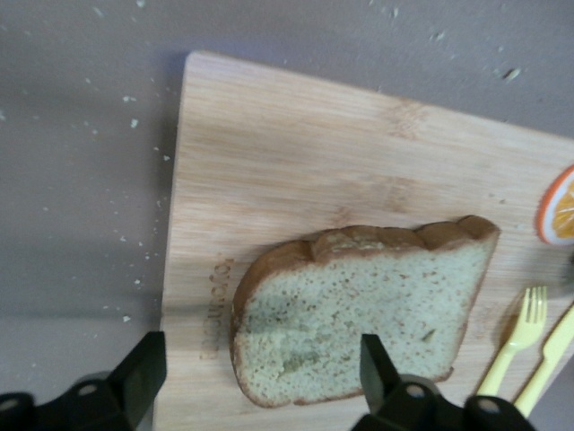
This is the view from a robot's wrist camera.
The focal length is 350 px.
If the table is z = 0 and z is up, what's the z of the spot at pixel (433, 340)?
3.1cm
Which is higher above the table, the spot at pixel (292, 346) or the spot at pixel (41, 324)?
the spot at pixel (292, 346)
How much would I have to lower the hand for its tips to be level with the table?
3.9cm
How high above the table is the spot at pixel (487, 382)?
1.8cm
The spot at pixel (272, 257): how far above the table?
2.1cm
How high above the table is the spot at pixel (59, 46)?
0.0cm
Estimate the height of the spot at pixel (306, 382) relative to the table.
3.0cm
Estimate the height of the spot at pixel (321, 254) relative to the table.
2.7cm
